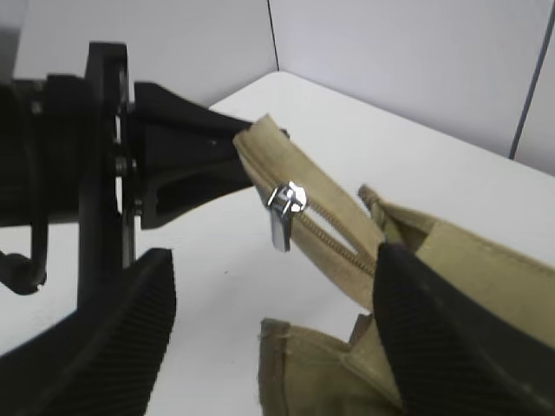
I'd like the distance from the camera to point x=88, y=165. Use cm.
Around 17.0 cm.
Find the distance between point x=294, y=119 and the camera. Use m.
Maybe 0.643 m.
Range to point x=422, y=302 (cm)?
Approximately 8.9 cm.
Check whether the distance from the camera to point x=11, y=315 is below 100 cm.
Yes.
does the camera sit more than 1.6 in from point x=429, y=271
Yes.
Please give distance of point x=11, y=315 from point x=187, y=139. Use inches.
Roughly 15.4 in in a straight line.
